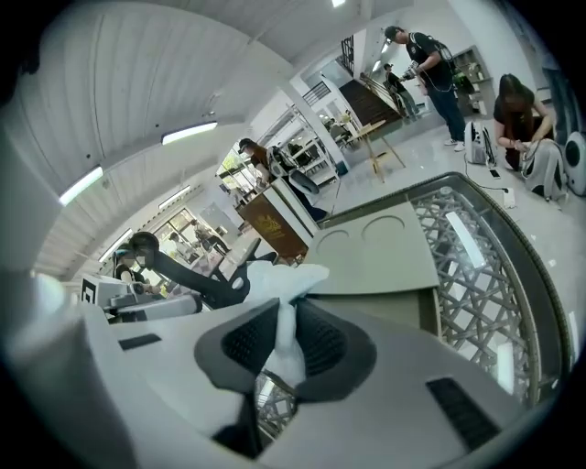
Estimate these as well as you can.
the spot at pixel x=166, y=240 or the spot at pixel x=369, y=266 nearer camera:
The spot at pixel x=369, y=266
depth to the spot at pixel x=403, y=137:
2.17m
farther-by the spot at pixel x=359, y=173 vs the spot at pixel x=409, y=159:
0.87m
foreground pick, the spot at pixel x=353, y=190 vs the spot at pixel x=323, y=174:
The spot at pixel x=353, y=190
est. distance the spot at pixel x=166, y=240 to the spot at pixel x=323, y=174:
5.81m
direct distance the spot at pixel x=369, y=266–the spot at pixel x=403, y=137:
3.69m
